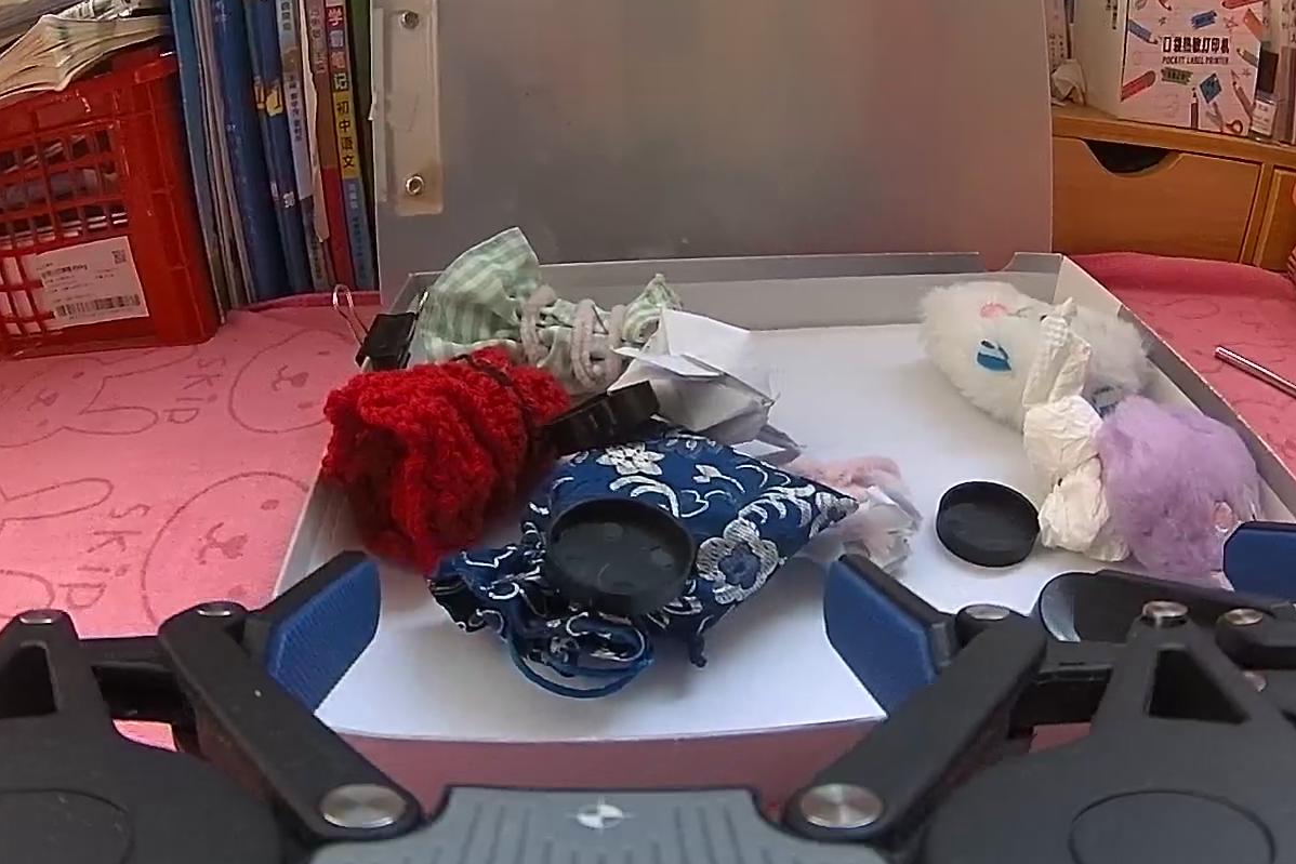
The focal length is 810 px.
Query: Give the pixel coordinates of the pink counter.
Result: (x=11, y=477)
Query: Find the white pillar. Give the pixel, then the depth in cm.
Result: Not in frame.
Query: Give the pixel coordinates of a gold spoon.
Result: No gold spoon in view.
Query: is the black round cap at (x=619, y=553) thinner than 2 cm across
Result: No.
